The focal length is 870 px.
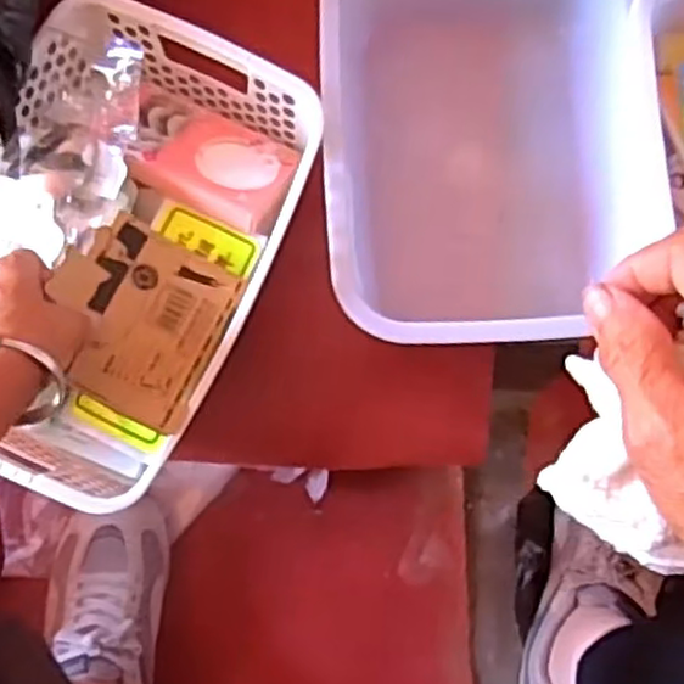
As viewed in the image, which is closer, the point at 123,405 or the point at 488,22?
the point at 123,405

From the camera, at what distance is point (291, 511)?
0.745 metres

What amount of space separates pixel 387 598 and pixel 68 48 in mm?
492

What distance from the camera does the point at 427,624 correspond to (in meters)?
0.730

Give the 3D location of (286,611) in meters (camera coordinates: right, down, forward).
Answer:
(-0.048, 0.230, 0.724)

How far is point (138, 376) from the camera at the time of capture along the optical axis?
0.518 meters

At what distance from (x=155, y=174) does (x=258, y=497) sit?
304 millimetres

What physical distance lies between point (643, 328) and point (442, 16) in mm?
447

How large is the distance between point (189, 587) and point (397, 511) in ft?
0.628

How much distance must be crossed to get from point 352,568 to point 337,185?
0.342m

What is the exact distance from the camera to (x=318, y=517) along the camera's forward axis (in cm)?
74.7

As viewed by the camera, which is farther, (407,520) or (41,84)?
(407,520)

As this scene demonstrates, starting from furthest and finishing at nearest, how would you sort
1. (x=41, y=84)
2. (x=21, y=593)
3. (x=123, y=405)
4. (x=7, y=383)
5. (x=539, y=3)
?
1. (x=21, y=593)
2. (x=539, y=3)
3. (x=41, y=84)
4. (x=123, y=405)
5. (x=7, y=383)

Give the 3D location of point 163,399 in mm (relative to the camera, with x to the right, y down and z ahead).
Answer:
(-107, 36, 517)

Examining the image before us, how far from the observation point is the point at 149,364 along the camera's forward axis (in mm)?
522

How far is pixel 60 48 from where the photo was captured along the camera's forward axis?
22.70 inches

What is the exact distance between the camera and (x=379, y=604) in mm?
733

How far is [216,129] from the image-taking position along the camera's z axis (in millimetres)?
609

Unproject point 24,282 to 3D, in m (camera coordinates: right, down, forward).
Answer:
(-0.169, -0.030, 0.460)

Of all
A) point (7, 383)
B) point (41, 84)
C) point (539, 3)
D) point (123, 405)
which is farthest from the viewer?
point (539, 3)

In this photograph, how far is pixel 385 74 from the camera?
0.652 metres

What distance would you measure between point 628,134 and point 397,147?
160mm

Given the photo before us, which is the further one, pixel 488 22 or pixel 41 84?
pixel 488 22
